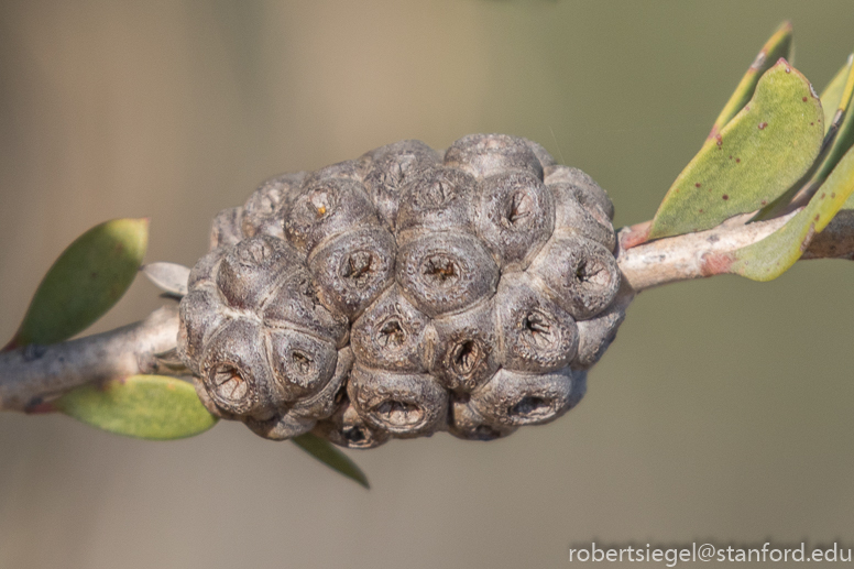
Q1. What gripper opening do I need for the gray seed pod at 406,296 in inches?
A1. 0.5 in

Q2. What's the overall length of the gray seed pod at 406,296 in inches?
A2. 0.8 in

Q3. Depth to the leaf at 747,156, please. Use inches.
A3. 1.6 in

